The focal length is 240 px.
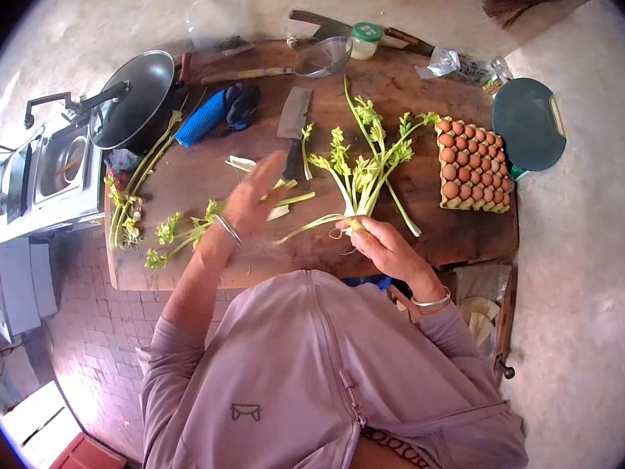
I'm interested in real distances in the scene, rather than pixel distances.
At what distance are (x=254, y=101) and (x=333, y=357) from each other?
0.592 metres

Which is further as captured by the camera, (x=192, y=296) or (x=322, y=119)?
(x=322, y=119)

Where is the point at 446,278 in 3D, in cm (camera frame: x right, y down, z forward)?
(40.7, 13.4, 64.7)

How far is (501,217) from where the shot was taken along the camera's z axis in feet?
2.176

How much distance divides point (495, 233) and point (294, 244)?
27.17 inches

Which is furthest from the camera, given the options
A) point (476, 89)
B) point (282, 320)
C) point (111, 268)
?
point (476, 89)

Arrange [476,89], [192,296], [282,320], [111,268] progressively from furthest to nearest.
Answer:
[476,89]
[111,268]
[282,320]
[192,296]

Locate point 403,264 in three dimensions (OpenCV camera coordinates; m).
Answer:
(0.112, 0.036, 0.281)

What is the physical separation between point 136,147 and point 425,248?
870 millimetres

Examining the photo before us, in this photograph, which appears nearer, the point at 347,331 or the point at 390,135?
the point at 347,331

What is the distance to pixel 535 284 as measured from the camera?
59.1cm

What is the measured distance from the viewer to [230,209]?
0.301m

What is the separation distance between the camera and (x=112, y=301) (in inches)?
48.73

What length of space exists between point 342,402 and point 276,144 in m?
0.559

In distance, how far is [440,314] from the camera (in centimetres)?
29.0

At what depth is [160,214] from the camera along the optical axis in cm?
56.7

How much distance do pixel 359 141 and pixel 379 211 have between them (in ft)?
0.638

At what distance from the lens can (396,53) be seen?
623 mm

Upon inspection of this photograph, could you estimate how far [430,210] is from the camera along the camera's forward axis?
2.037 ft

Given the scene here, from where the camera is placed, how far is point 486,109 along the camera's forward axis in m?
0.656

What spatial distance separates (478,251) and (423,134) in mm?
421

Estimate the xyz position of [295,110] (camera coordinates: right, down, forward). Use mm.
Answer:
(-49, -329, 580)

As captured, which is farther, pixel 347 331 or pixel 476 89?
pixel 476 89
